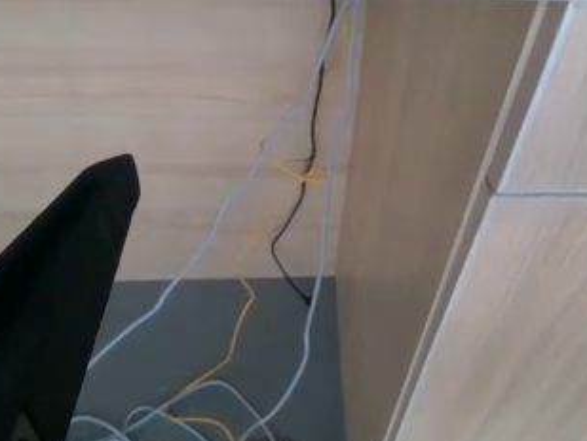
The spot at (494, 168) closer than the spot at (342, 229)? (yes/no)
Yes

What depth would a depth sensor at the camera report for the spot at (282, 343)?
122.1 cm

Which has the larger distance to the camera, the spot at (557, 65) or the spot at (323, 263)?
The spot at (323, 263)

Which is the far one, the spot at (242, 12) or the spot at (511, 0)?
The spot at (242, 12)

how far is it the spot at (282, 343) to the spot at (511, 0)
98.6 cm

